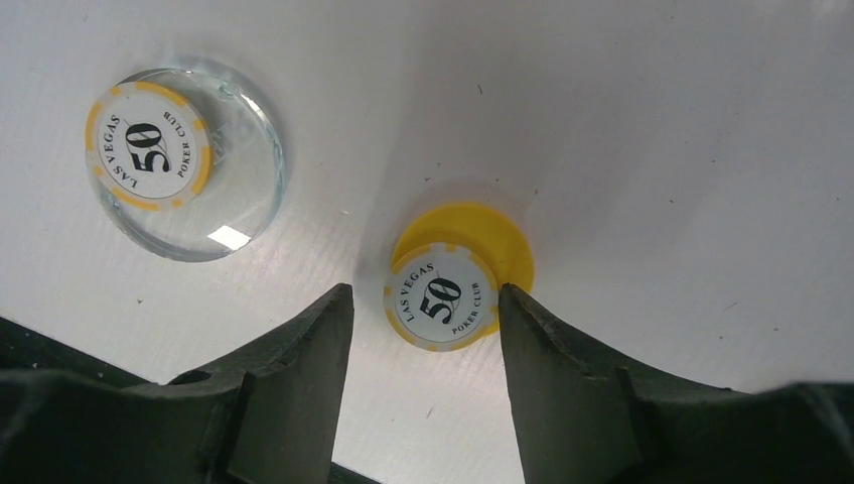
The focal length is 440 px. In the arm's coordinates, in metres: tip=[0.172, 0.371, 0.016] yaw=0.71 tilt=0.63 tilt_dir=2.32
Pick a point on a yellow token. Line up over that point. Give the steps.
Yellow token: at (443, 292)
Where the gripper would land: (426, 291)
Offset right in the image ≈ 0.006 m
Offset up in the image ≈ 0.001 m
Image right, in the arm's axes = (cos(yaw), sin(yaw)) = (cos(0.71), sin(0.71)) = (0.758, 0.652)
Image up, in the arm's axes = (-sin(yaw), cos(yaw)) = (-0.652, 0.758)
Move = offset right · image right + offset up · image up = 0.006 · (0.758, 0.652) + 0.001 · (-0.652, 0.758) = (0.004, 0.005) m
Target = tip + move = (0.172, 0.371) + (0.004, 0.005) = (0.176, 0.376) m
Length of the move = √(0.004² + 0.005²) = 0.006 m
Lined up to begin with (within 0.02 m)? 0.006 < 0.02, so yes
